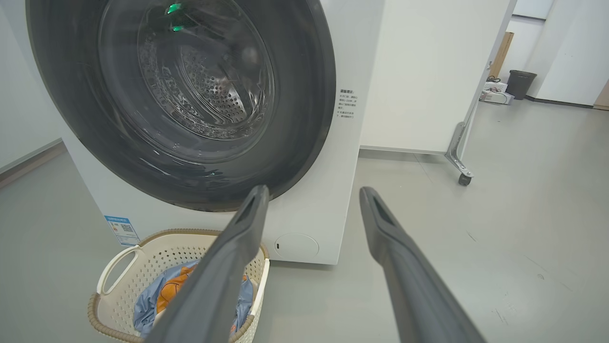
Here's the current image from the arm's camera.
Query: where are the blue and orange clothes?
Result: they're in the cream basket on the floor.
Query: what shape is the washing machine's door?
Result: it's round.
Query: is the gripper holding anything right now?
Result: no, nothing
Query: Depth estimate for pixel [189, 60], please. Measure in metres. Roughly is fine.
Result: 0.36 m
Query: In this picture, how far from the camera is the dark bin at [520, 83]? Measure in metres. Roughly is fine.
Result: 2.14 m
